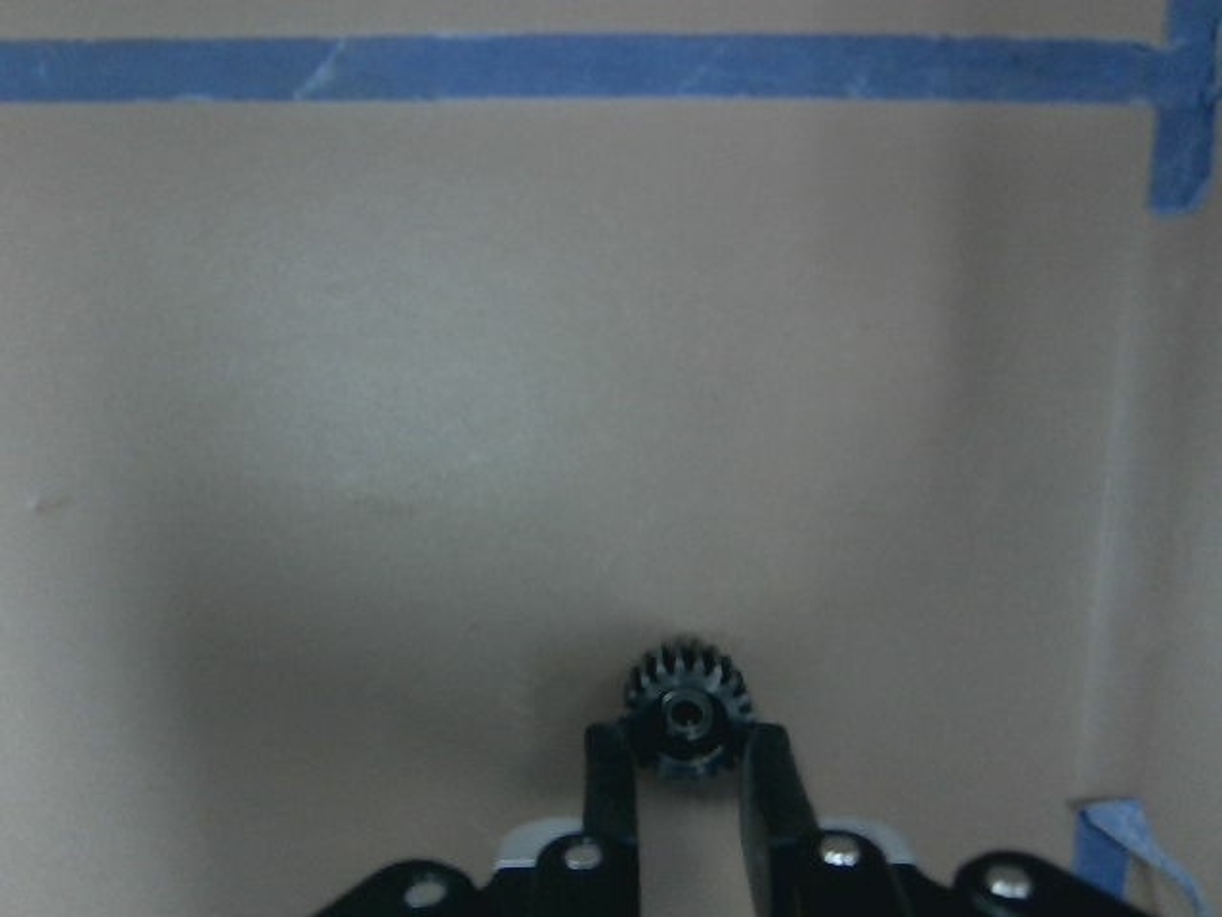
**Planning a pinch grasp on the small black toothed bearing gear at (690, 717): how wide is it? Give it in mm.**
About 22 mm.

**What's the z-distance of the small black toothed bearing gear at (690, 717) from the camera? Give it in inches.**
About 6.1 in.

